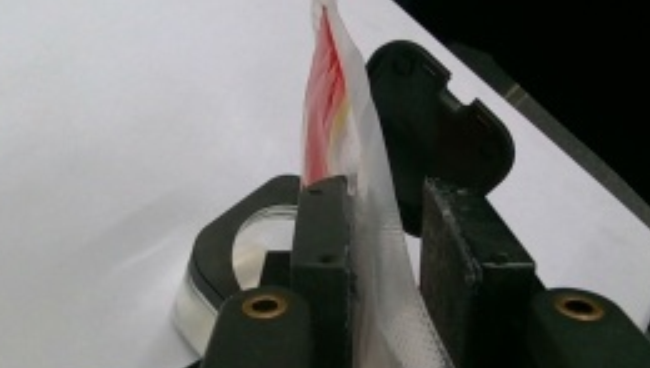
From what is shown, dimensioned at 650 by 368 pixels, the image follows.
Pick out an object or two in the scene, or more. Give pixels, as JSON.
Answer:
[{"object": "glass container", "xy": [241, 274]}, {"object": "red-and-clear packet", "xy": [368, 241]}]

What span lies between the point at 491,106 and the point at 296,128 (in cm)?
18.3

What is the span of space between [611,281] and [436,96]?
283 mm

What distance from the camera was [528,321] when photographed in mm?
76

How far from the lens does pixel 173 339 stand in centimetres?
28.0

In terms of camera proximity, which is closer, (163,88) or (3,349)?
(3,349)

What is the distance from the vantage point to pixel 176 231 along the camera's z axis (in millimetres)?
312

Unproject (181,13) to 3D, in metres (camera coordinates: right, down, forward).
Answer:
(-0.103, -0.122, 0.398)

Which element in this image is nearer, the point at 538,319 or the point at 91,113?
the point at 538,319

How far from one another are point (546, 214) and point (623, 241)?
0.08m

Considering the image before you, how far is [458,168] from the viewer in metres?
0.22

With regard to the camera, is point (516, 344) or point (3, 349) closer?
point (516, 344)

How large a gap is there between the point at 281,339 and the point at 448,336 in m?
0.03

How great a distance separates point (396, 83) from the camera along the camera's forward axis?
0.22 metres

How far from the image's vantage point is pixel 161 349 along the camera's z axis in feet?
0.90

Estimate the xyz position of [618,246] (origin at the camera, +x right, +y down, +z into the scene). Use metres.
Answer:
(0.237, 0.050, 0.429)

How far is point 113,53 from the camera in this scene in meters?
0.36

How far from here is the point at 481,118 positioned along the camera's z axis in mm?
208
